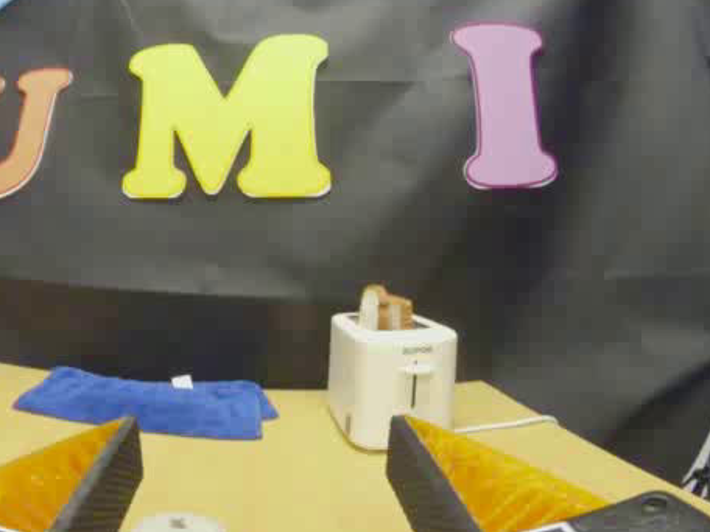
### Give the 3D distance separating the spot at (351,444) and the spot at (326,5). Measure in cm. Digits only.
81

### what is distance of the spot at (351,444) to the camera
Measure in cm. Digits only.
60

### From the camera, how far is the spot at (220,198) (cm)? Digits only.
78

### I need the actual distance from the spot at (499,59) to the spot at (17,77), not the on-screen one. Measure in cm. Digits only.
94

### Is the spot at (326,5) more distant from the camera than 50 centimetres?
Yep

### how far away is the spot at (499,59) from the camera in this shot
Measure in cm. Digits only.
72

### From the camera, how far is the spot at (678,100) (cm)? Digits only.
70

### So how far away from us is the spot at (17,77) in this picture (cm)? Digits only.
78

